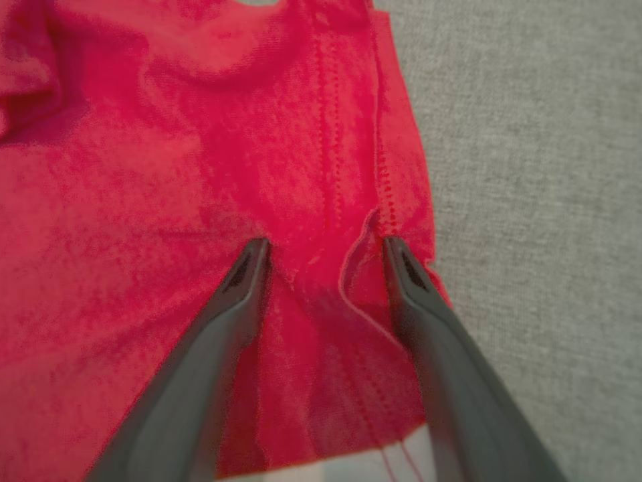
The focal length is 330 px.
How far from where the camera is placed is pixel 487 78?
94 mm

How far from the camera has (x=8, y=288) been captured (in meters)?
0.09

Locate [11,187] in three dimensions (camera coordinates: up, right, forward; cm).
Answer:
(1.6, -9.2, 9.2)

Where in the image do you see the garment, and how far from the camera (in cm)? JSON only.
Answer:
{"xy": [89, 235], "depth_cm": 8.8}

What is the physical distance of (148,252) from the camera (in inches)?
3.46

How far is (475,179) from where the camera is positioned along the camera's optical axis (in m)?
0.09

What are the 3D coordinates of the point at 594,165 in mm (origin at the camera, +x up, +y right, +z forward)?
(21, 74, 86)

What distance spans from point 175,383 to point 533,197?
0.315ft

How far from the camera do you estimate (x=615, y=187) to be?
8.5cm

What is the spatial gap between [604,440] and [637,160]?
72 mm

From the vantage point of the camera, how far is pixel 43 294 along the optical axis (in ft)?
0.29

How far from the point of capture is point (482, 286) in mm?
83

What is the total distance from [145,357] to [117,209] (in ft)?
0.14

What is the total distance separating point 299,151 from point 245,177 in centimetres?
1.7

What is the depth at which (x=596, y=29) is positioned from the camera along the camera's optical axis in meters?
0.09
